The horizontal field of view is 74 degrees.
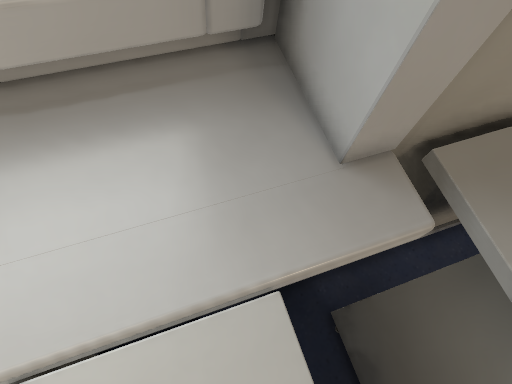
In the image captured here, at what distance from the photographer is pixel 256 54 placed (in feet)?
1.258

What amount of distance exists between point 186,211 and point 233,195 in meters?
0.044

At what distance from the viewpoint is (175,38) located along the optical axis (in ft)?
1.076

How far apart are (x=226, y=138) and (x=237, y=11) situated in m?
0.122

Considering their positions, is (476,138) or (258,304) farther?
(476,138)

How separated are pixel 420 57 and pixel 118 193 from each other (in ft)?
0.838

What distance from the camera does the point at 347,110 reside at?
0.290 metres

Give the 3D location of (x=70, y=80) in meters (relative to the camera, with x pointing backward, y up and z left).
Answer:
(-0.345, 0.114, 0.190)

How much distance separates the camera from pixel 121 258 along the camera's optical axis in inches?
10.71

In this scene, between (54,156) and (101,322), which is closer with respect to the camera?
(101,322)

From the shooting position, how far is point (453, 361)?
20.15 inches

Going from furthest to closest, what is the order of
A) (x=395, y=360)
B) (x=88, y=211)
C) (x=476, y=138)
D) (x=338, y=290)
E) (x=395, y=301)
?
(x=338, y=290)
(x=395, y=360)
(x=395, y=301)
(x=476, y=138)
(x=88, y=211)

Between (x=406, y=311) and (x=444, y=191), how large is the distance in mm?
335

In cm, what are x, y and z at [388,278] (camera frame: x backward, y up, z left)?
(-105.5, -27.1, -41.5)

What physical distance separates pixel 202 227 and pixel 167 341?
0.092 metres

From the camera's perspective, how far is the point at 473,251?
3.672 ft

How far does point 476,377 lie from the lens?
473 millimetres

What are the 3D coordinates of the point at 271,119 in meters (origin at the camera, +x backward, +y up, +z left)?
(-0.345, 0.074, -0.016)

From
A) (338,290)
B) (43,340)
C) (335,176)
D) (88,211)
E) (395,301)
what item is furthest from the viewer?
(338,290)

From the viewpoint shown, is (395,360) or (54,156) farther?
(395,360)

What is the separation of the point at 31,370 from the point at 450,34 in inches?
14.05

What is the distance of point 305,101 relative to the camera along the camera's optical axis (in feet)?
1.180

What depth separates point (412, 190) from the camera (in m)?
0.323
